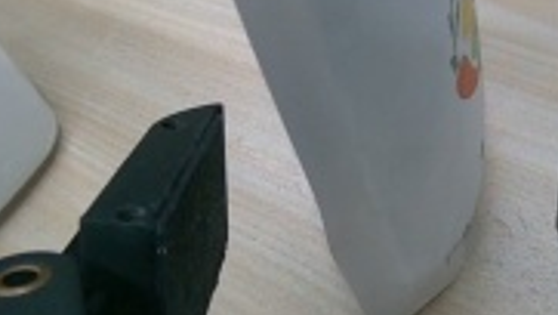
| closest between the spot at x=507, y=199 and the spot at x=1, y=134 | the spot at x=507, y=199 |
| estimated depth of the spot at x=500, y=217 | 156 mm |
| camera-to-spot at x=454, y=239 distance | 122 mm |
